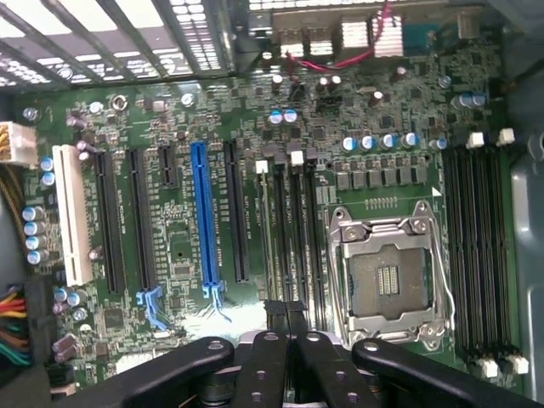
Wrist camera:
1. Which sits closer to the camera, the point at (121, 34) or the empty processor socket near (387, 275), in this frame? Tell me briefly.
Looks like the point at (121, 34).
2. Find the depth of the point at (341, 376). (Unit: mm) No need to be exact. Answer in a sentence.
I'd estimate 82 millimeters.
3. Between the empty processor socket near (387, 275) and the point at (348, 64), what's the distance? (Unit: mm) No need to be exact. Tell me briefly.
Close to 142 millimeters.
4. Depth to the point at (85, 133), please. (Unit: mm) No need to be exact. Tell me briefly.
Estimated at 214 millimeters.
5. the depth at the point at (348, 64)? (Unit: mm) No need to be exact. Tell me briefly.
Approximately 217 millimeters.
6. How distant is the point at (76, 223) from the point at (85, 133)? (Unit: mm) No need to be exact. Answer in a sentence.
I get 58 millimeters.
